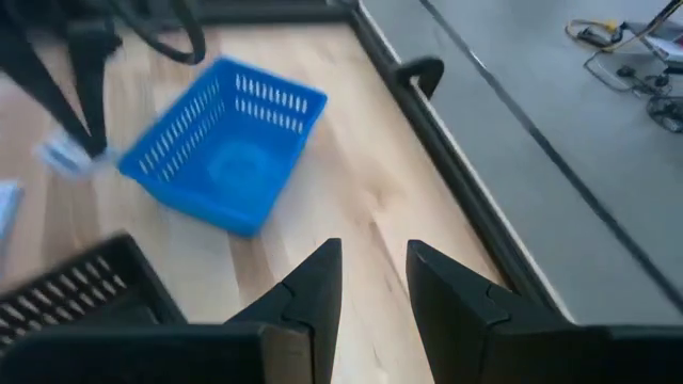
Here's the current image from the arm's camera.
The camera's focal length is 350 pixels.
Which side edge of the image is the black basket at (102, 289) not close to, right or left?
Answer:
Right
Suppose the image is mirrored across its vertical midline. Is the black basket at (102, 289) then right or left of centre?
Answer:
Right
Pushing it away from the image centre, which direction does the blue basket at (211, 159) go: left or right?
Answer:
Left
